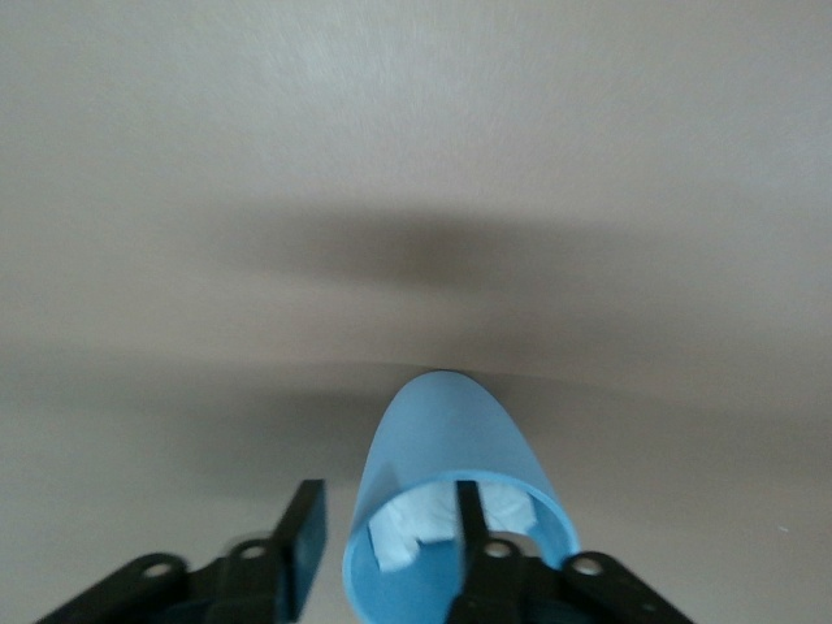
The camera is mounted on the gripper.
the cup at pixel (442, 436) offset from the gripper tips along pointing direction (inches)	0.8
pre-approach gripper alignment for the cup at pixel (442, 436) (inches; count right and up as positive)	[0.7, 0.7]
